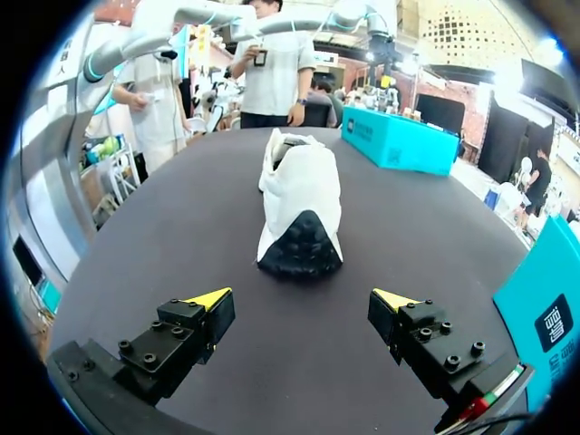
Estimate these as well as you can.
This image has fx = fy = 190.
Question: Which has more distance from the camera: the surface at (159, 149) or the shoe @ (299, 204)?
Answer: The surface at (159, 149)

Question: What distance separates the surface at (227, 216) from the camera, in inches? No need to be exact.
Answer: 11 in

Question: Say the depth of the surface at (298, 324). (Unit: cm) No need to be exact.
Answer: 15 cm

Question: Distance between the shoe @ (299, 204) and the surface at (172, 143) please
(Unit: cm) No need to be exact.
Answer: 106 cm

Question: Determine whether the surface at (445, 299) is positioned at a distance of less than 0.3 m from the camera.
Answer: Yes

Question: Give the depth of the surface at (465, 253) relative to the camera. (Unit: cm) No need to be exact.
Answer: 22 cm

